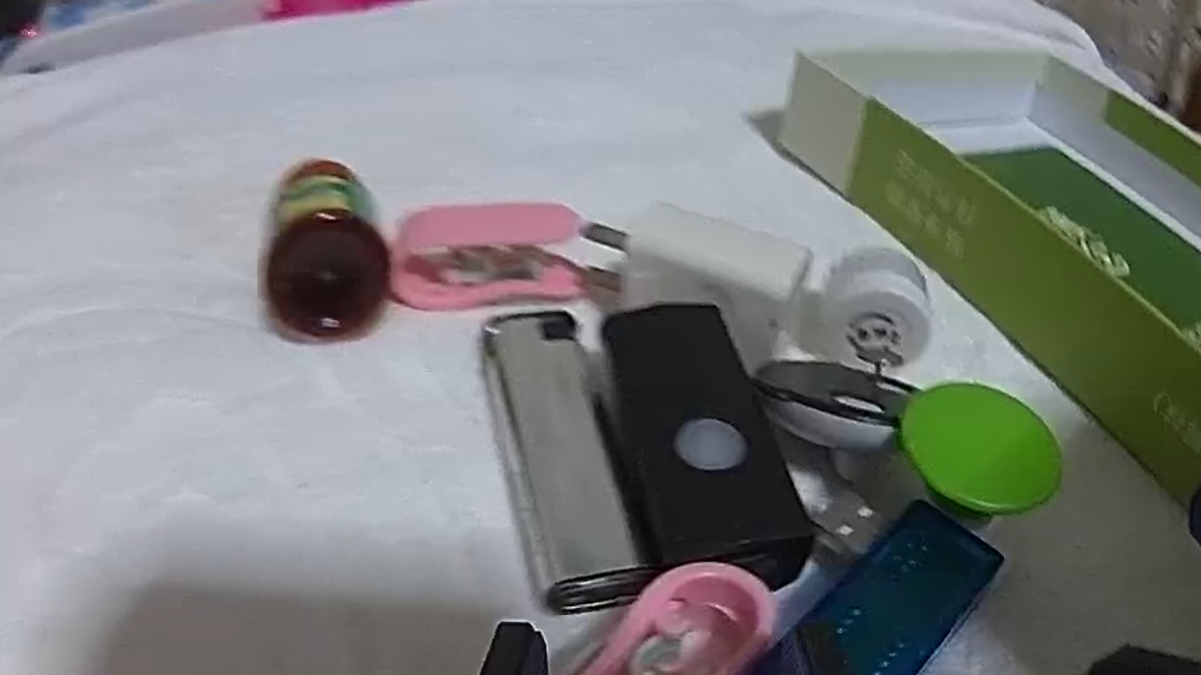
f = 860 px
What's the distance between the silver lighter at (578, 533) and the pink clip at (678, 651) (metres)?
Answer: 0.032 m.
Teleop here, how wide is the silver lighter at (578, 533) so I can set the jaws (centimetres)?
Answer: 2.0 cm.
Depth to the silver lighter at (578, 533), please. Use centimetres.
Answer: 15.5 cm.
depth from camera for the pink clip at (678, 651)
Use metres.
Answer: 0.135 m.
